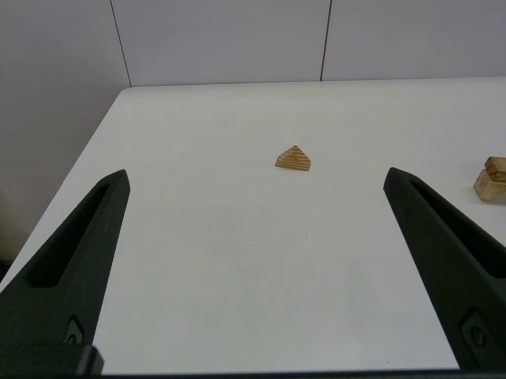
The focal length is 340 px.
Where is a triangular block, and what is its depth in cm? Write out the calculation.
Location: (291, 159)
Edges: (280, 155), (310, 159)
Span in pixels = sqrt((310 - 280)**2 + (159 - 155)**2) = 30 px
Physical span ~ 4.2 cm
Depth = focal length * physical span / span in pixels = 340 * 4.2 / 30 = 47.6 cm
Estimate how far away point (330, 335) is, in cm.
29.6
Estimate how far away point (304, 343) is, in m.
0.291
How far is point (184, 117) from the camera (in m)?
0.605
